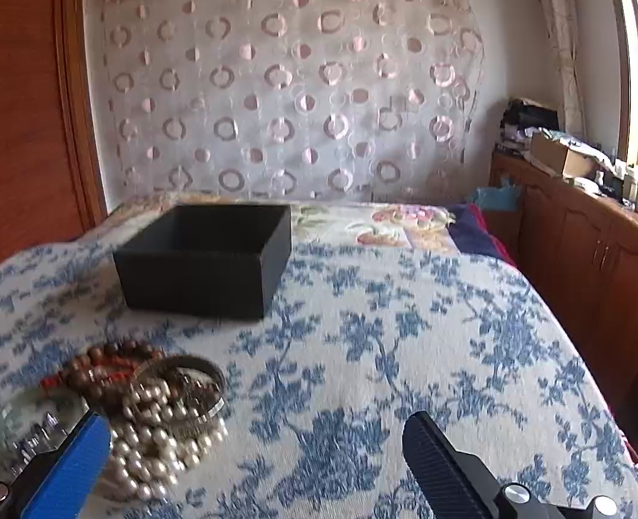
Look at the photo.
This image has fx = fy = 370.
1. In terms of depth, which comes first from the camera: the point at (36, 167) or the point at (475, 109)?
point at (36, 167)
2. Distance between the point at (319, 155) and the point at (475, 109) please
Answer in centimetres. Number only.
100
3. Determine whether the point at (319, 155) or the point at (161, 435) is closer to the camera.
point at (161, 435)
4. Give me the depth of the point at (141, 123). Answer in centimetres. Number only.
199
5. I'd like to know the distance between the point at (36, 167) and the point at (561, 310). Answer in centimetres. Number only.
210
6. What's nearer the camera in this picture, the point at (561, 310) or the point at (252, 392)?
point at (252, 392)
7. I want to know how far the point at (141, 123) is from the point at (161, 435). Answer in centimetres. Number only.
231
